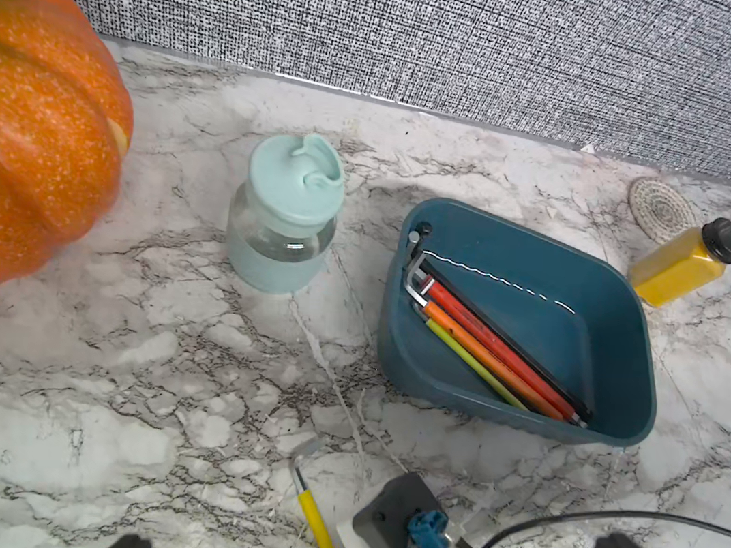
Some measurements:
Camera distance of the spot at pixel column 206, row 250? Around 37.1 cm.
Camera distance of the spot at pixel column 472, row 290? Around 43.9 cm.
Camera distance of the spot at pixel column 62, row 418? Around 28.9 cm.
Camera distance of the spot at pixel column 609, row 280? Around 42.8 cm.
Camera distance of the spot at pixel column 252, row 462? Around 31.3 cm.
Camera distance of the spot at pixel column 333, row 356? Around 36.8 cm.
